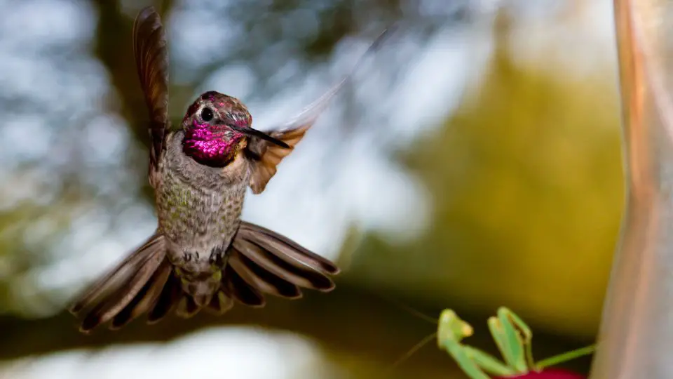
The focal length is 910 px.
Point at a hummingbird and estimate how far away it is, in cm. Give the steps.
Location: (206, 208)
Edge pixels: (158, 15), (192, 315)
Apparent span = √((192 − 158)² + (315 − 15)²) = 302 px
Real span ≈ 8.2 cm
Distance = focal length × real span / apparent span = 910 × 8.2 / 302 = 24.7 cm
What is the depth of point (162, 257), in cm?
25.1
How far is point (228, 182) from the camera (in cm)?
24.2
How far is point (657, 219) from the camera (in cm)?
24.7
